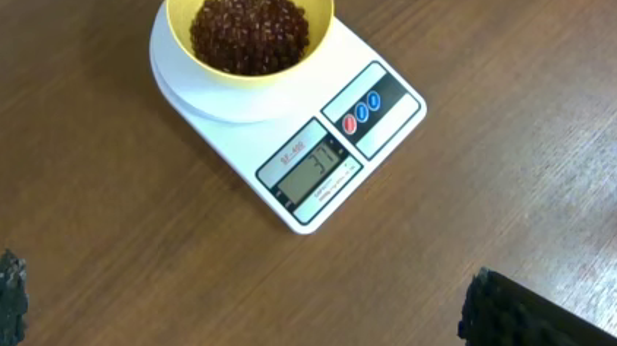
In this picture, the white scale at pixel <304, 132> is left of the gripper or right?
right

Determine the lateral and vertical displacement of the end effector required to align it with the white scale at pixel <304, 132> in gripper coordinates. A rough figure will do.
right 0.04 meters; down 0.10 meters

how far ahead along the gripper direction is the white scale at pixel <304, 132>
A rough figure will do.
about 0.26 meters

